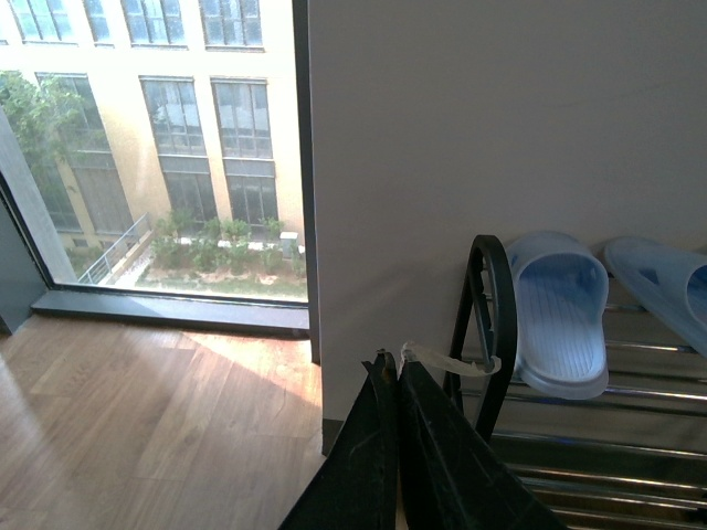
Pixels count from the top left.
Measure the straight-line distance from pixel (519,179) to pixel (230,160). In inches, please. Leave out the unit. 24.2
Measure the straight-line distance from pixel (183,455) to pixel (32,457). In inches, please. Leave out the unit. 11.0
Measure the straight-line distance from pixel (42,445) to pixel (341,28). In inches, please. Leave out the unit. 35.9
